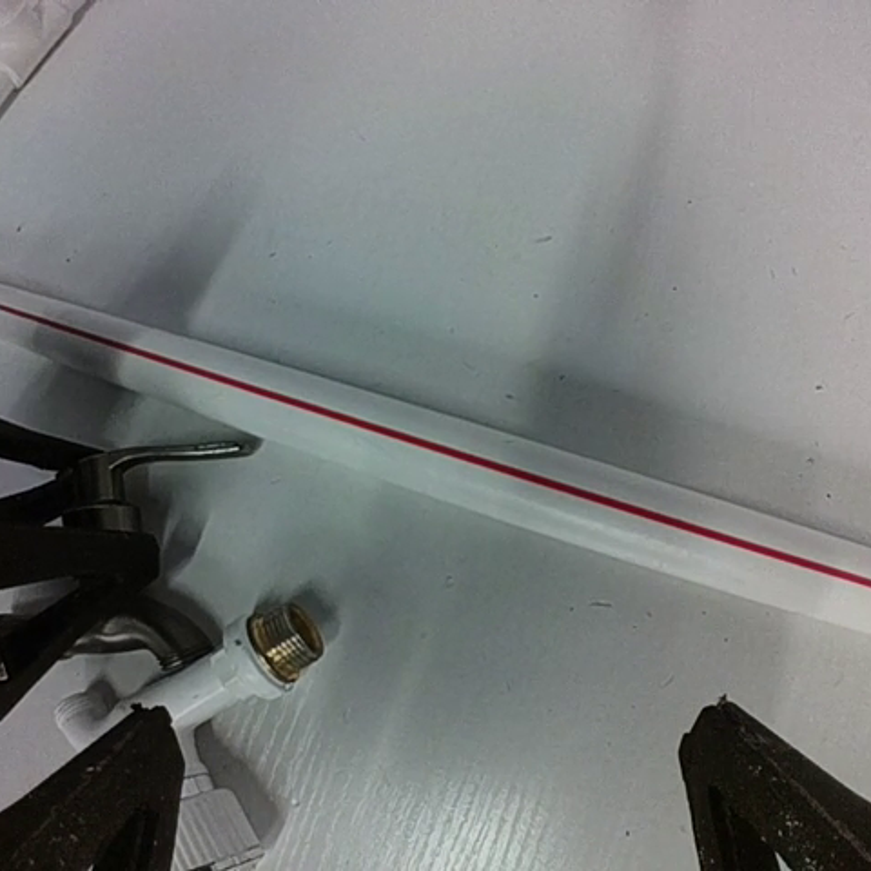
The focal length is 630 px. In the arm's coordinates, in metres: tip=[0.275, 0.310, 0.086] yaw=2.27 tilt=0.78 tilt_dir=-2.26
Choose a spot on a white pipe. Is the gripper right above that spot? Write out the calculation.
White pipe: at (596, 507)
Spot straight below the gripper: (492, 692)
Gap right in the image ≈ 0.031 m
Gap up in the image ≈ 0.051 m
Image right, in the arm's axes = (cos(yaw), sin(yaw)) = (cos(2.27), sin(2.27)) = (-0.644, 0.765)
Image up, in the arm's axes = (-sin(yaw), cos(yaw)) = (-0.765, -0.644)
Move = gap right · image right + gap up · image up = 0.031 · (-0.644, 0.765) + 0.051 · (-0.765, -0.644) = (-0.059, -0.009) m
Target = tip + move = (0.275, 0.310) + (-0.059, -0.009) = (0.216, 0.301) m
Length of the move = √((-0.059)² + (-0.009)²) = 0.060 m
Lined up (within 0.02 m)? 0.060 ≥ 0.02, so no
